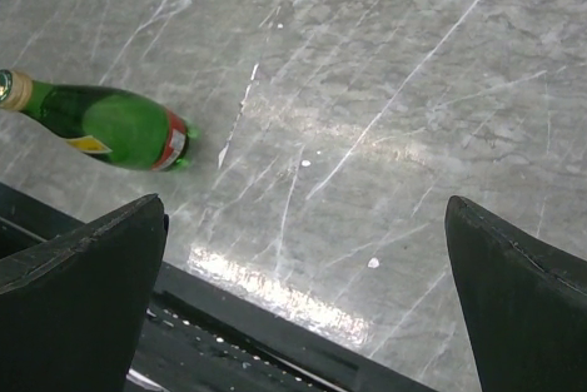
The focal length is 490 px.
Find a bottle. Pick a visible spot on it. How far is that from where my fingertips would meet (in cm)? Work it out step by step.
Where the fingertips would meet: pixel (303, 208), depth: about 14.9 cm
Bottle: pixel (120, 128), depth: about 40.5 cm
Forward = object depth - fingertip depth = 40.5 - 14.9 = 25.6 cm
Right of the fingertips: about -16.0 cm
Down from the fingertips: about -3.4 cm
Straight-line distance = sqrt(forward^2 + right^2 + down^2) = sqrt(25.6^2 + (-16.0)^2 + (-3.4)^2) = 30.4 cm
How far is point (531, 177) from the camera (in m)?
0.381
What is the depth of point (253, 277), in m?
0.441
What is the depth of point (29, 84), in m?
0.338
